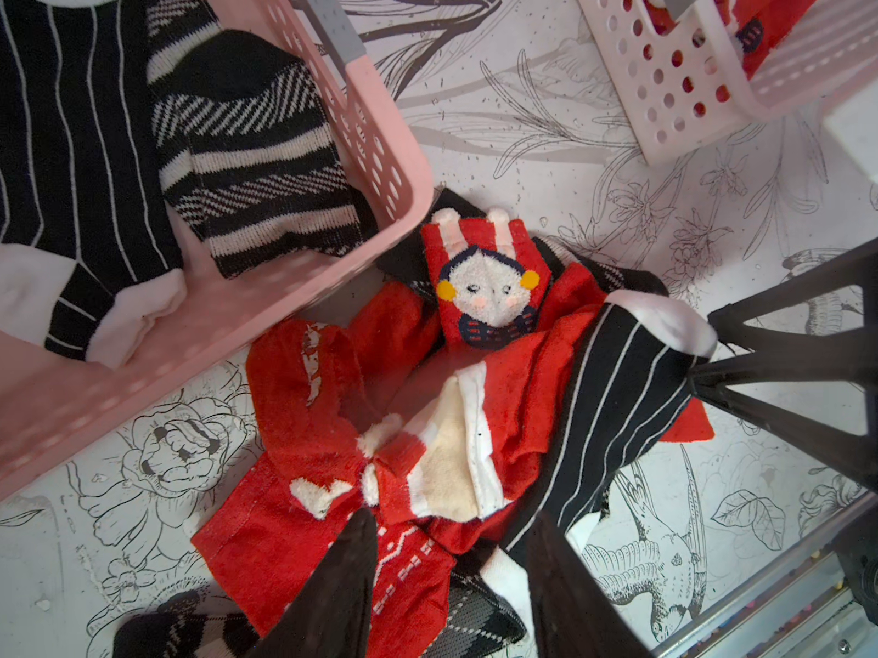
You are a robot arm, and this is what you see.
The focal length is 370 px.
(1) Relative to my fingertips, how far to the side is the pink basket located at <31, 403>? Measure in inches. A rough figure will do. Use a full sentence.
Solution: Centering the tool tip on the pink basket located at <31, 403> calls for a sideways translation of 9 inches to the left.
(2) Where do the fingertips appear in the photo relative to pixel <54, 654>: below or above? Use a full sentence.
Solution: In the photo, the fingertips are above pixel <54, 654>.
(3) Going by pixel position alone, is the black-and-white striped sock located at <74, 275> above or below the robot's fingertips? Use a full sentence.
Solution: In the camera image, the black-and-white striped sock located at <74, 275> is above the robot's fingertips.
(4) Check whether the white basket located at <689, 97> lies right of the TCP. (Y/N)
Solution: Y.
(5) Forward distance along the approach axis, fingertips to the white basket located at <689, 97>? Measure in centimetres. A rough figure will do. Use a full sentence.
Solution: In the gripper's forward direction, the gap from the tips to the white basket located at <689, 97> measures 18 centimetres.
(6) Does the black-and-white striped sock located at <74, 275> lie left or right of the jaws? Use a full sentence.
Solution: Aligning the TCP with the black-and-white striped sock located at <74, 275> requires a shift to the left.
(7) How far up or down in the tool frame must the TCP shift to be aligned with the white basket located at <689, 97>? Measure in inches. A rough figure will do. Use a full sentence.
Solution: The up/down move of the end effector in its own frame that lines it up with the white basket located at <689, 97> is 4 inches up.
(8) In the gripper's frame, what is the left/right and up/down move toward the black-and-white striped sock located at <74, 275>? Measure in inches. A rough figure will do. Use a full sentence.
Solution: Aligning the claw with the black-and-white striped sock located at <74, 275> in the end effector's frame takes 8 inches to the left and 1 inch up.
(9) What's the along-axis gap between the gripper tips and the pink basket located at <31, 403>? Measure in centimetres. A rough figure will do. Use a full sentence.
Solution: Looking down the gripper's axis, the fingertips are behind the pink basket located at <31, 403> by 9 centimetres.
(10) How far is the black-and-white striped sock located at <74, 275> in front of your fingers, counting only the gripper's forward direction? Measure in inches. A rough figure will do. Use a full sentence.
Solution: To be level with the black-and-white striped sock located at <74, 275>, the gripper must still advance 5 inches.
